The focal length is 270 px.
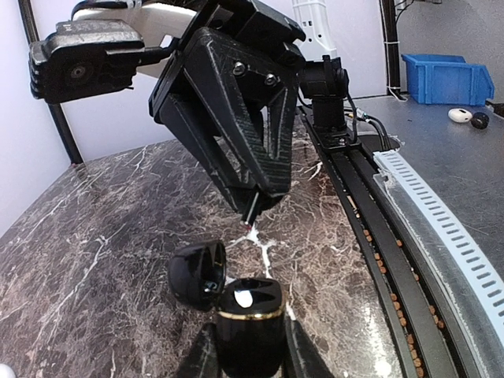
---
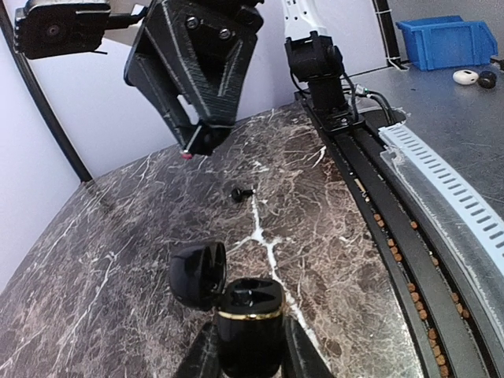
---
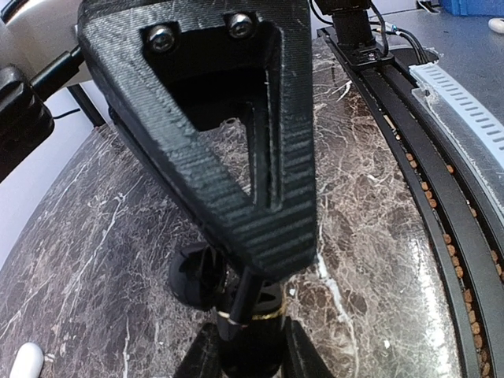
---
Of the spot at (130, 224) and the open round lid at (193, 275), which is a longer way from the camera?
the spot at (130, 224)

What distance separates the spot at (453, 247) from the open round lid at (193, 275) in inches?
6.7 in

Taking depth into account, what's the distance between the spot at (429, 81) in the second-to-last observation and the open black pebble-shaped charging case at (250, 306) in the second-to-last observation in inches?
24.0 in

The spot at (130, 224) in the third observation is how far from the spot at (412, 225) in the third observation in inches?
11.3 in

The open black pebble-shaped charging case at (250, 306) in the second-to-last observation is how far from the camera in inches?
2.9 in

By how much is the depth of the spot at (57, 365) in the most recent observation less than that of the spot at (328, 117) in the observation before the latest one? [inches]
10.1 in

